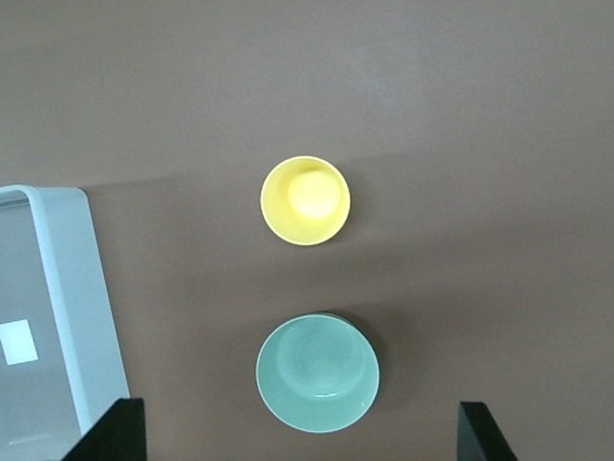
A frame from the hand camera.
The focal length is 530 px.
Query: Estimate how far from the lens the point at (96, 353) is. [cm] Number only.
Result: 52.9
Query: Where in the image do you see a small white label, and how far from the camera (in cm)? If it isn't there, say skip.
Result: (17, 342), 59.2 centimeters
